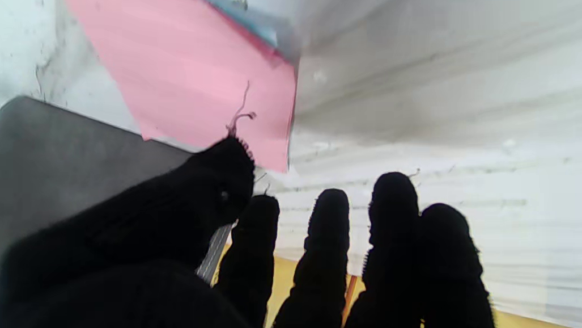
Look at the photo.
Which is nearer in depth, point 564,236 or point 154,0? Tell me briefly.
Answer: Point 564,236 and point 154,0 differ in depth, and the closer of them is point 154,0.
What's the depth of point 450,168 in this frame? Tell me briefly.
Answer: The distance from the camera to point 450,168 is 207 mm.
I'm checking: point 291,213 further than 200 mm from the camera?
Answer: yes
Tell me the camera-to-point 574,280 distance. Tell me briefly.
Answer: Measured from the camera, point 574,280 is 299 mm away.
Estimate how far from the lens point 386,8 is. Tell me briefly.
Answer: Looking through the camera, point 386,8 is about 131 mm away.
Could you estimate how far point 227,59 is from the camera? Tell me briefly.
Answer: The range from the camera to point 227,59 is 181 mm.
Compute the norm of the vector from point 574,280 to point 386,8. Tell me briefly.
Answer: The actual distance between point 574,280 and point 386,8 is close to 341 mm.
